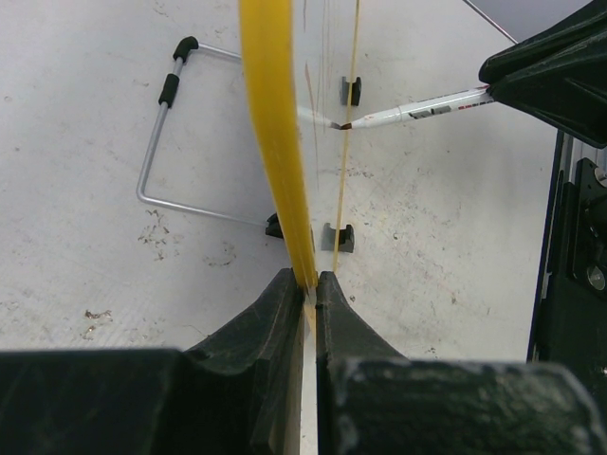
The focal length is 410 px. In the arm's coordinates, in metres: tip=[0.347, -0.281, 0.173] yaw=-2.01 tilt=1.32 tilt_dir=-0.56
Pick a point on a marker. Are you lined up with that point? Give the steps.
Marker: at (463, 100)
Spot straight below the gripper: (218, 340)
Gap right in the picture ~ 0.092 m
Gap up in the picture ~ 0.119 m
Picture right, in the arm's axes = (cos(yaw), sin(yaw)) = (cos(-2.01), sin(-2.01)) = (-0.425, -0.905)
Picture up, in the arm's axes = (-sin(yaw), cos(yaw)) = (0.905, -0.425)
Move = gap right * picture right + gap up * picture up = 0.092 * (-0.425, -0.905) + 0.119 * (0.905, -0.425) = (0.069, -0.134) m
Goal = tip + move = (0.347, -0.281) + (0.069, -0.134) = (0.416, -0.415) m
Length of the move = sqrt(0.069**2 + (-0.134)**2) = 0.151 m
Lined up (within 0.02 m)? 0.151 >= 0.02, so no
